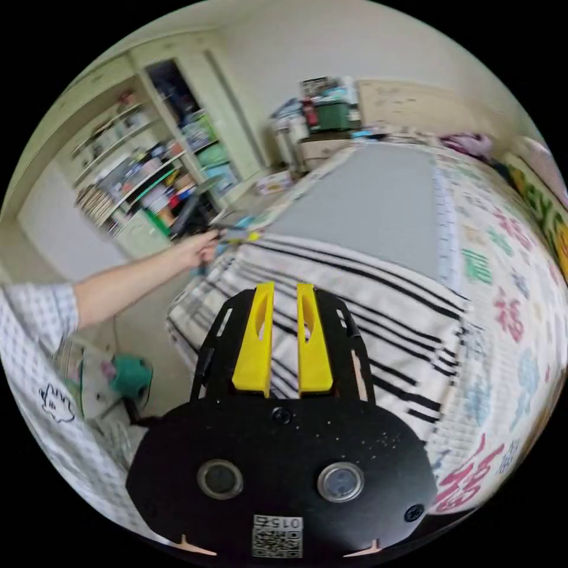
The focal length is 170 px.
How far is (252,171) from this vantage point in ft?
7.409

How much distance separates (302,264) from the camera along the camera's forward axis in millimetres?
358

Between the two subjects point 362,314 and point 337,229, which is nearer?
point 362,314

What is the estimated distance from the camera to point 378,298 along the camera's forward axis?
26.2 centimetres

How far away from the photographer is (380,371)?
206mm

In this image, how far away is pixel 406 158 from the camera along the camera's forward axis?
661mm

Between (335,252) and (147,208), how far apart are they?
8.418ft

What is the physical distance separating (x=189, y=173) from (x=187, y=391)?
2416 mm

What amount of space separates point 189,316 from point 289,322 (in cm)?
27.2

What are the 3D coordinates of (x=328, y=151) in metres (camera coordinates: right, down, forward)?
(0.452, -1.511, 1.443)

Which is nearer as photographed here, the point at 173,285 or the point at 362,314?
the point at 362,314

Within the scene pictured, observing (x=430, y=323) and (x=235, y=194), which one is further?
(x=235, y=194)

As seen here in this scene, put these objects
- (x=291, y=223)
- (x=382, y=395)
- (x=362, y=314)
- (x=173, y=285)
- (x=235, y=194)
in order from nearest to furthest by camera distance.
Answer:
(x=382, y=395) < (x=362, y=314) < (x=291, y=223) < (x=173, y=285) < (x=235, y=194)

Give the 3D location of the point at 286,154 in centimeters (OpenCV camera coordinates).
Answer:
(0.1, -178.6, 181.8)

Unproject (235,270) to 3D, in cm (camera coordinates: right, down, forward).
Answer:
(-13.4, -5.4, 43.5)

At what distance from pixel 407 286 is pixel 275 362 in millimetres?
265

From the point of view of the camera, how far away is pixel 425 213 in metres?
0.387

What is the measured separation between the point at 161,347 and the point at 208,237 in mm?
1364

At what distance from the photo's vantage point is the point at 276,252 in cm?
40.9

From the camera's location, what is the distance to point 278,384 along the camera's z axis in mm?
250

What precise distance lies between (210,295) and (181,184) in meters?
2.206

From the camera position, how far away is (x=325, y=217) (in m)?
0.493

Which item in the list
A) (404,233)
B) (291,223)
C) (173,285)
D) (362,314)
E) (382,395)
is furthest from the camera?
(173,285)
